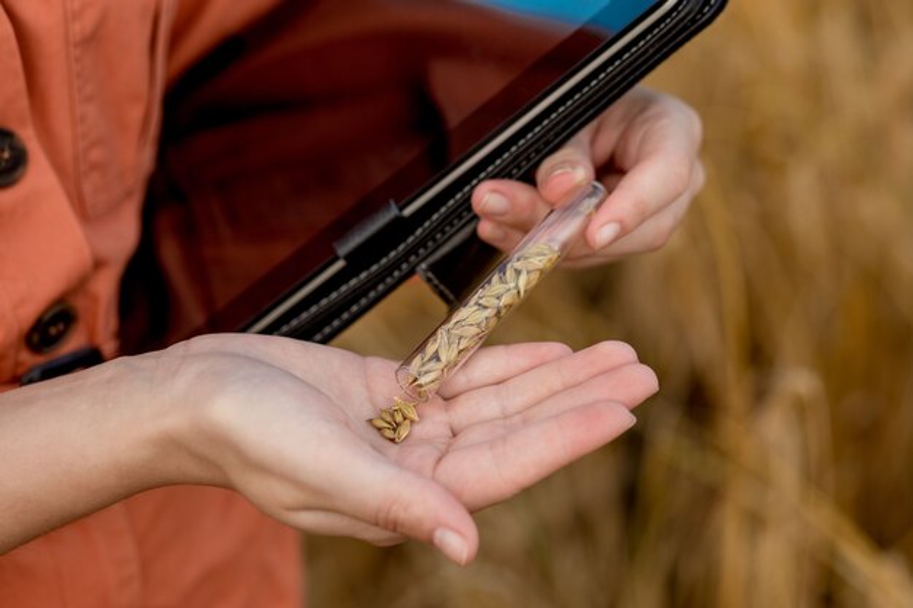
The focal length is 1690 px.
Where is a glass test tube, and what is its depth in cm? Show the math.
Location: (496, 296)
Edge pixels: (406, 392), (601, 185)
Apparent span = √((601 - 406)² + (392 - 185)²) = 284 px
True span ≈ 9.3 cm
Depth = focal length × true span / apparent span = 1690 × 9.3 / 284 = 55.3 cm
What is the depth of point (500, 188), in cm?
55.6
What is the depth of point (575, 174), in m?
0.564
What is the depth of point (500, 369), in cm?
52.6
